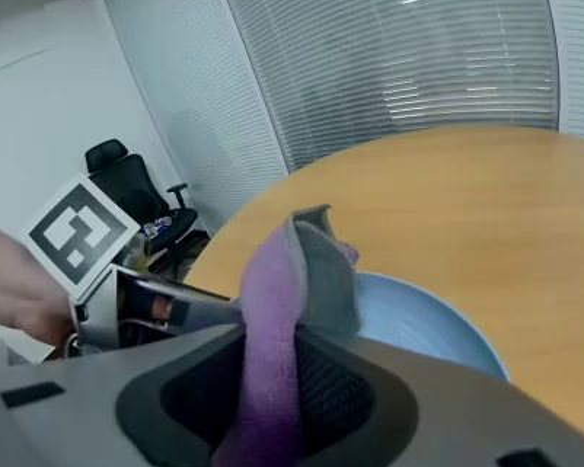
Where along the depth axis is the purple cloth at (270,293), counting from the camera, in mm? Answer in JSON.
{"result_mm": 99}
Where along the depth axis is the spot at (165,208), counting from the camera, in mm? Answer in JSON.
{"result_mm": 1669}
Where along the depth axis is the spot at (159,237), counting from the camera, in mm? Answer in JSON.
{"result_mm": 1282}
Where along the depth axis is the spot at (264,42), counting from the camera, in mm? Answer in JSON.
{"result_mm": 700}
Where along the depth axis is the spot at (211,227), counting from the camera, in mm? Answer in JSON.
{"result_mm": 1919}
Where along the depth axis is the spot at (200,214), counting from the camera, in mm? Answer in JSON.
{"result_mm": 1876}
